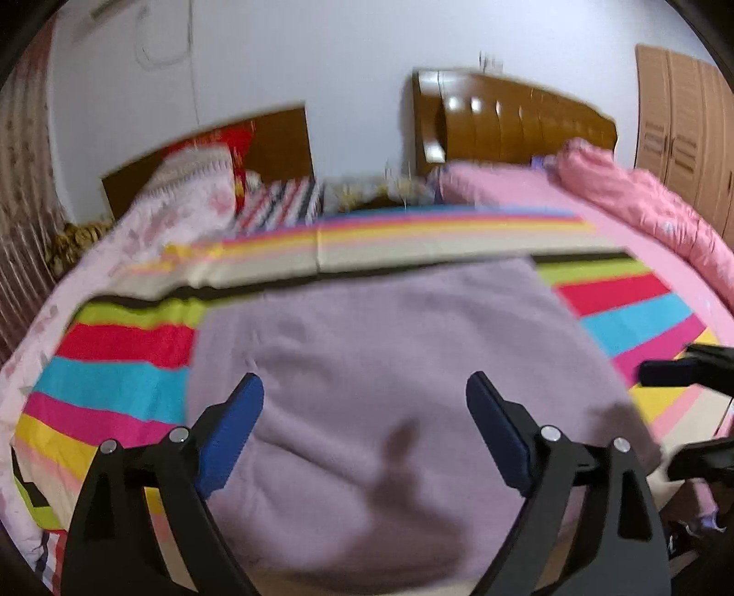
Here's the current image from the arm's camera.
Give me the range from the camera to point (271, 443). (in meters)
About 0.129 m.

In terms of depth, which comes first from the camera: point (168, 443) or point (514, 150)?
Point (168, 443).

What is the direct line distance between point (430, 162) and point (456, 189)? (in meters)
About 0.395 m.

